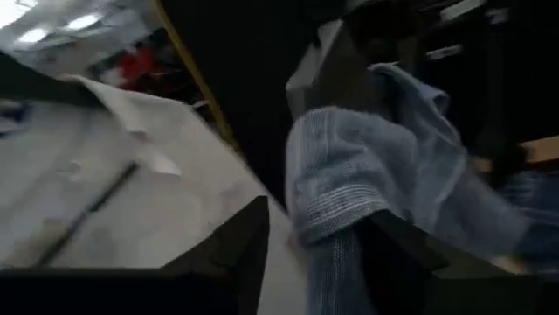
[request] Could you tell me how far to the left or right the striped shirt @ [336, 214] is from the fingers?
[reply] 0.7cm right
